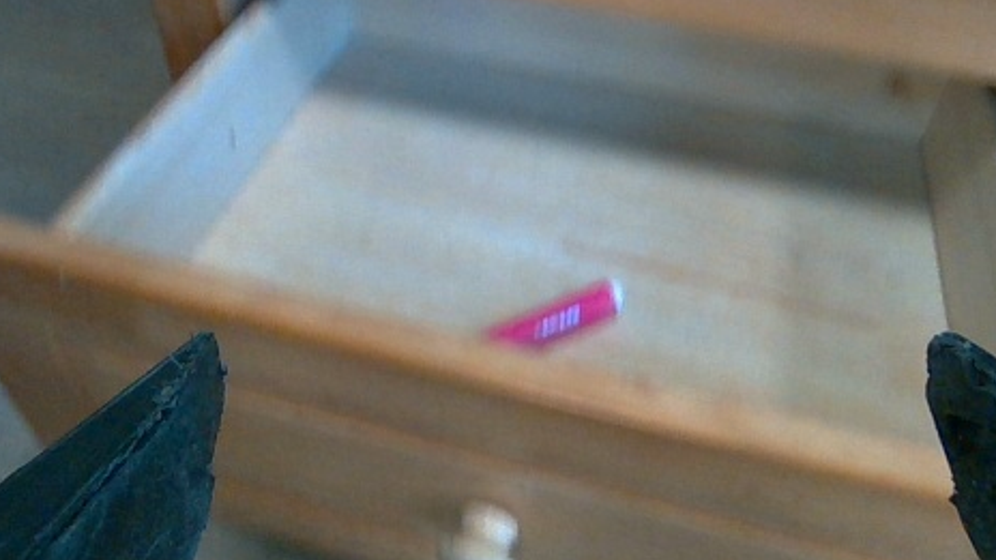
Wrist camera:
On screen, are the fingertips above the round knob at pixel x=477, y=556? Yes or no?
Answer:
Yes.
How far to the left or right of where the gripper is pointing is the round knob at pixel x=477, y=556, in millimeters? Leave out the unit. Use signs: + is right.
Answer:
-12
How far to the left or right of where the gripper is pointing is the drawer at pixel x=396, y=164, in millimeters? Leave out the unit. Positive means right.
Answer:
-58
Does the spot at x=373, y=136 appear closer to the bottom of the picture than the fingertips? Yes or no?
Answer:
No.
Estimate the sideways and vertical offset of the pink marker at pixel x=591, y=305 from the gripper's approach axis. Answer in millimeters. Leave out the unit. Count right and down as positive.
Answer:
+34, +165
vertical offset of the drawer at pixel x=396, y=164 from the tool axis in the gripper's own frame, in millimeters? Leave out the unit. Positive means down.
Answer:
+150
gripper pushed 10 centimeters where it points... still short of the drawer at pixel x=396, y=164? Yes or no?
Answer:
Yes.
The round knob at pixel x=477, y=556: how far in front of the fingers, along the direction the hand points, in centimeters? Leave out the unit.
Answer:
8.5
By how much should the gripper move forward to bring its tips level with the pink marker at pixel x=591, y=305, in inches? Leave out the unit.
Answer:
8.3
